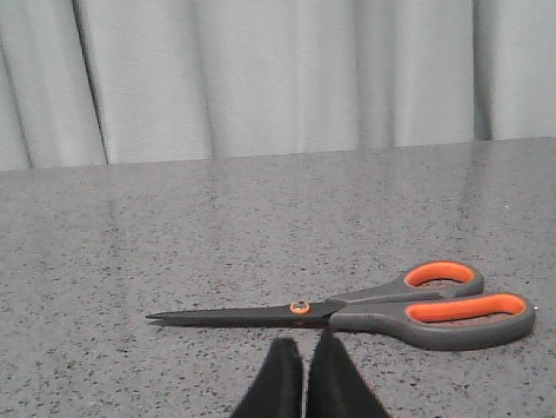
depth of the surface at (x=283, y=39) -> Roughly 574 mm.
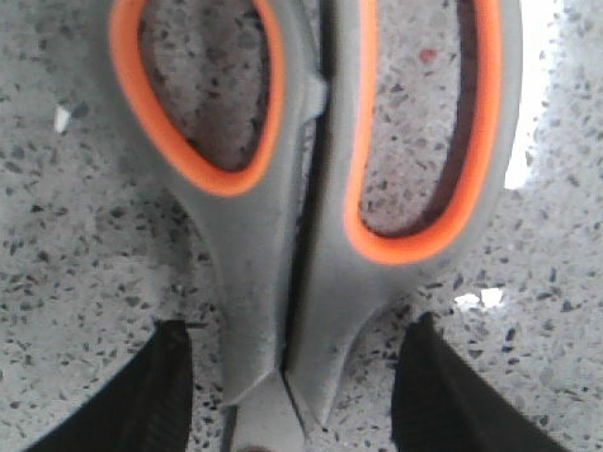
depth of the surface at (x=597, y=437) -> Roughly 139 mm.
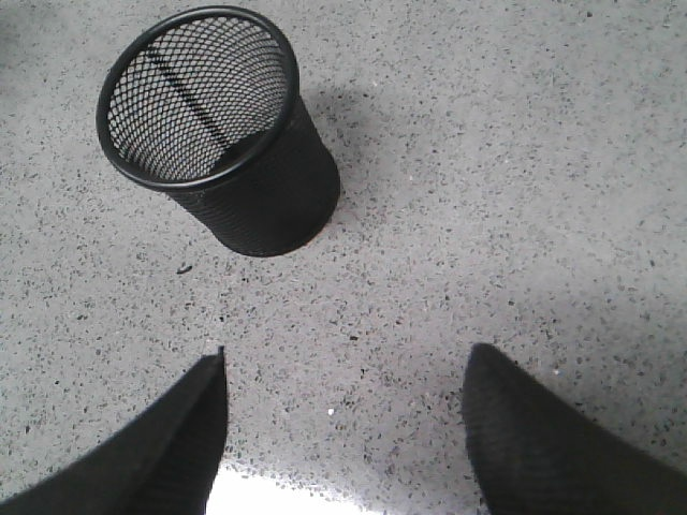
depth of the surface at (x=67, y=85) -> Roughly 369 mm.
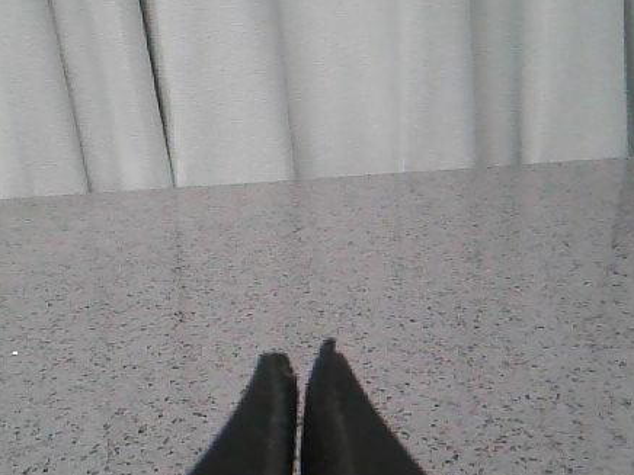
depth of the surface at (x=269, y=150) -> Roughly 600 mm.
